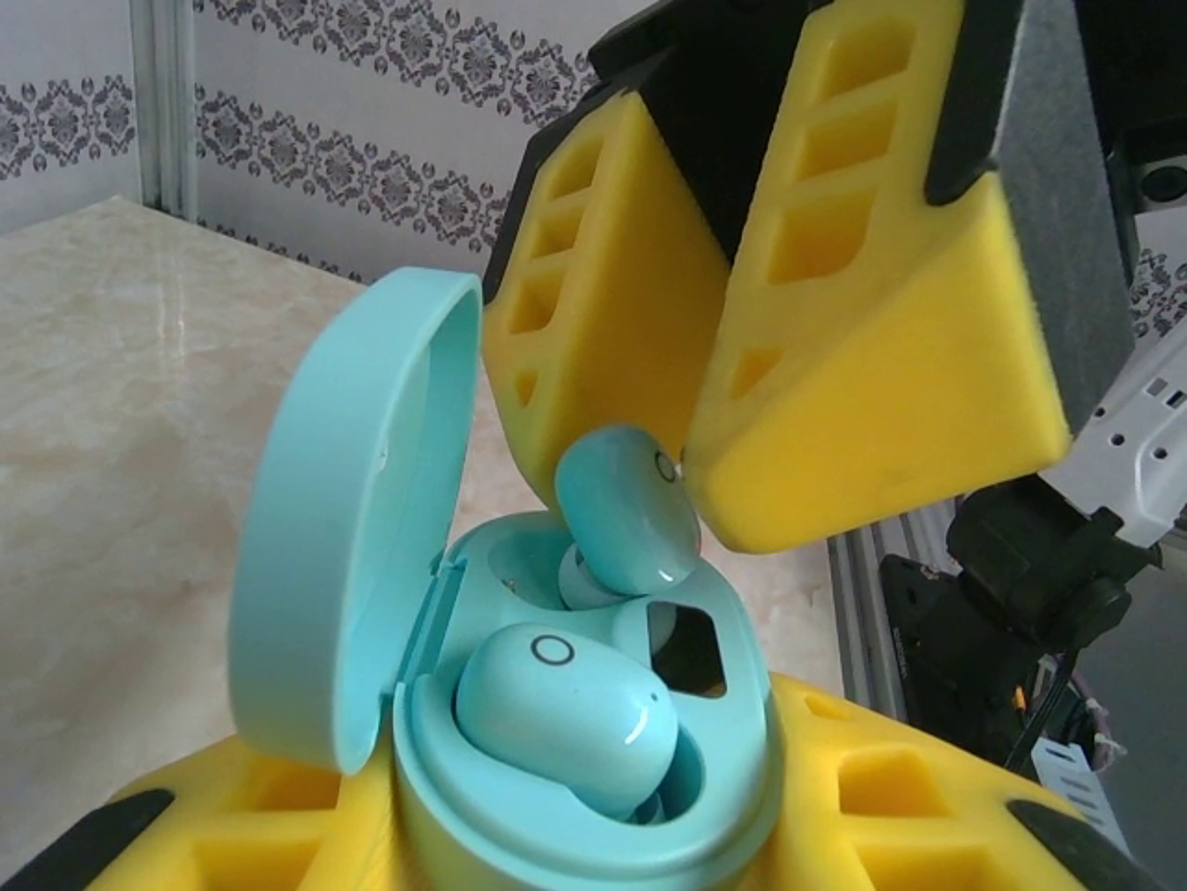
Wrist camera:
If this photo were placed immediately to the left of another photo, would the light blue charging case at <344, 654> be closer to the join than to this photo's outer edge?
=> no
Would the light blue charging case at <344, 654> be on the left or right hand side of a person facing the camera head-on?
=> right
